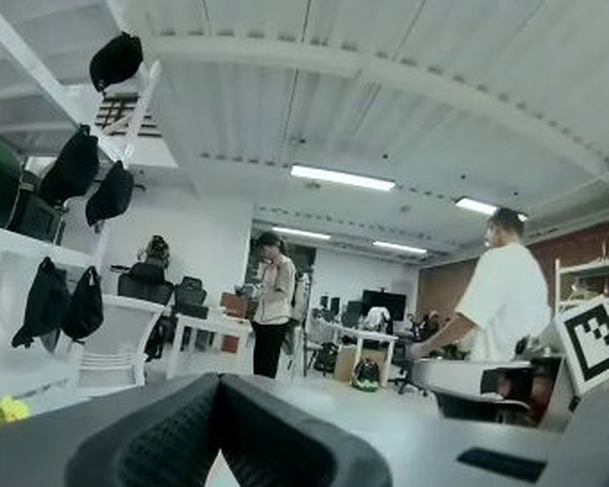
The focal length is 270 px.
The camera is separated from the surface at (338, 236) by 507 cm.
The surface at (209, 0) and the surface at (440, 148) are 281 cm apart.
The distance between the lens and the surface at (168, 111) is 243 cm.
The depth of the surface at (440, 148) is 314 cm.
